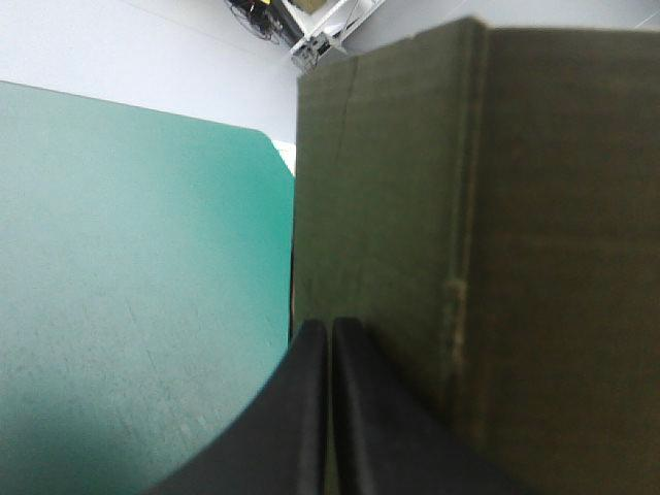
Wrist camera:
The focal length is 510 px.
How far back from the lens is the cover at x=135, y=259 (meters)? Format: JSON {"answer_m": 0.503}
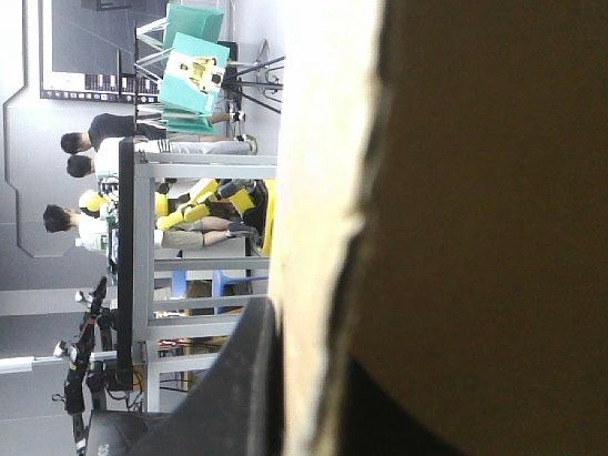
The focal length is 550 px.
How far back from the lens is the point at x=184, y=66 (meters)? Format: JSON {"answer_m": 3.153}
